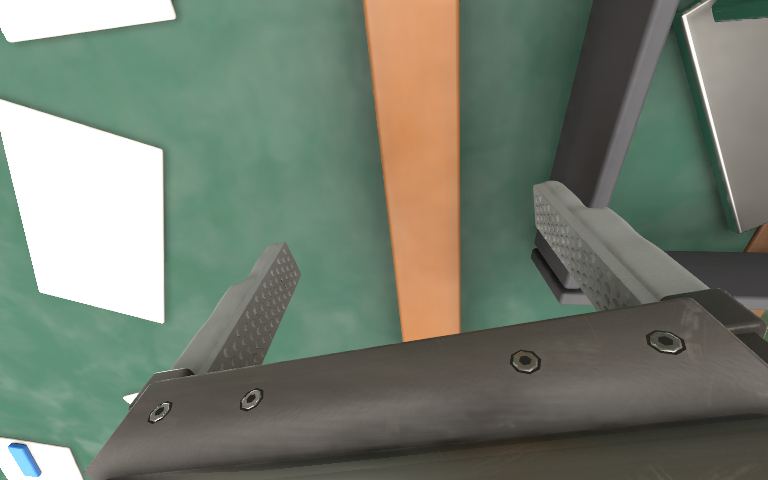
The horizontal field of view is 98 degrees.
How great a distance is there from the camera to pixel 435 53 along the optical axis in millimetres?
133

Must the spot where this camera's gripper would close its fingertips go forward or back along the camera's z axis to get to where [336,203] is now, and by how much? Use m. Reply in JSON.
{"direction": "forward", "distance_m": 0.053}

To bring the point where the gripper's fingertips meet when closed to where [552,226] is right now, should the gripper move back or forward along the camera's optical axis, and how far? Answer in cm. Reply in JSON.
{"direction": "back", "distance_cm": 3.0}

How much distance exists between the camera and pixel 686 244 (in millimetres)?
208

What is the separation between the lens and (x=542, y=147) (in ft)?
0.602

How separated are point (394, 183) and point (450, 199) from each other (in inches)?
1.11

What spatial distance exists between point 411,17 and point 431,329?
159 mm

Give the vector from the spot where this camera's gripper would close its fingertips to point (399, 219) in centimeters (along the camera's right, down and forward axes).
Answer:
(-0.2, -0.7, 1.6)

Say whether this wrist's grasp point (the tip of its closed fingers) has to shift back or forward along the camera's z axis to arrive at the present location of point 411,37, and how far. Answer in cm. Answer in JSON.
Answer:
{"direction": "back", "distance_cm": 2.2}

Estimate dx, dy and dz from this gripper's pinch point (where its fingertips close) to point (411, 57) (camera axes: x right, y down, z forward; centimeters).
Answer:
(0.1, -7.0, -1.8)

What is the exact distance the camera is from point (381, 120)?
14.6 centimetres

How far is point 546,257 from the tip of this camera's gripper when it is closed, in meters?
0.085

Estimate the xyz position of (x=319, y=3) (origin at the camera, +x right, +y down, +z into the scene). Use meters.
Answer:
(-0.030, -0.110, 0.157)

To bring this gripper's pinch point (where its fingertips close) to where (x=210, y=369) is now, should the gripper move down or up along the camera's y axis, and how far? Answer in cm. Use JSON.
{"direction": "down", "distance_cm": 4.0}

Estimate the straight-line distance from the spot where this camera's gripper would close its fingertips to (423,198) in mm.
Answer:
22

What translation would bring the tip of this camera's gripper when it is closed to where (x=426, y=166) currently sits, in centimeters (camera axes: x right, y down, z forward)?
(0.9, -3.1, 0.3)

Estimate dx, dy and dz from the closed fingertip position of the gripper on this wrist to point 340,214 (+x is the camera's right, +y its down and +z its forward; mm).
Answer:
(-37, -13, 56)

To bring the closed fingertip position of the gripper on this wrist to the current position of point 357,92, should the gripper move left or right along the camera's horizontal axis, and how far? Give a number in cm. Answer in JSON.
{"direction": "left", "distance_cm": 2.4}

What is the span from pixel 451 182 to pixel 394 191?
2.7 centimetres

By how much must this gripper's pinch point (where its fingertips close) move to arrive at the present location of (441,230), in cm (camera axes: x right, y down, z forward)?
(1.9, -0.2, 1.8)
